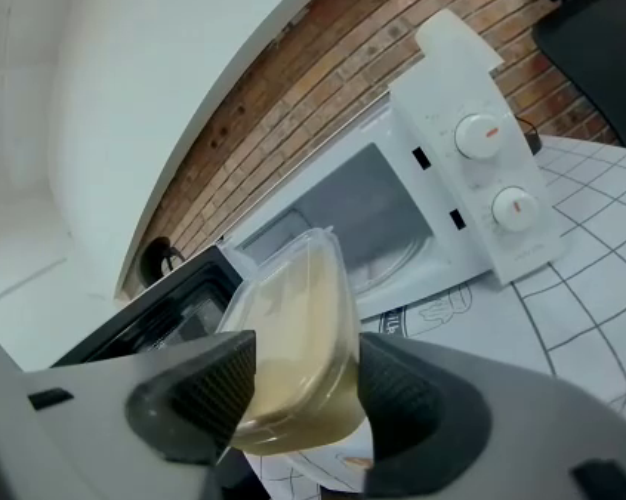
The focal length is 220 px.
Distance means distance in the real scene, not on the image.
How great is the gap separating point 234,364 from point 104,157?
5.122 ft

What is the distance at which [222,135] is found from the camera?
30.43 inches

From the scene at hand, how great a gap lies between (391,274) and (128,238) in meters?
1.593

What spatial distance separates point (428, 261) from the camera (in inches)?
11.38

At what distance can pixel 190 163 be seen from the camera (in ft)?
2.943

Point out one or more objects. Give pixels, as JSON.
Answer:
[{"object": "container", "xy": [293, 345]}]

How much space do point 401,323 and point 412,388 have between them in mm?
252

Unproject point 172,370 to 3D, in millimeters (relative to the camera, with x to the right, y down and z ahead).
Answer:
(-47, 42, 64)

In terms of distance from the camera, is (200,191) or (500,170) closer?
(500,170)

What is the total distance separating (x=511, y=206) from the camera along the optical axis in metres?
0.161

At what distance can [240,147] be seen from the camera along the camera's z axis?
0.772m

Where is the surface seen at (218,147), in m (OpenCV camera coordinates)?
(-0.387, -0.416, 0.806)

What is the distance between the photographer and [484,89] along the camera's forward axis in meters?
0.132

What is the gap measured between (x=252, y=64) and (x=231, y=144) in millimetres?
308

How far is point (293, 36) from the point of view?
0.514 meters

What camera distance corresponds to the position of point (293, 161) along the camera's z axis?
73.0 cm

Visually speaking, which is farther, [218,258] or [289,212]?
[289,212]

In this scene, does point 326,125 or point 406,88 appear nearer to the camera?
point 406,88
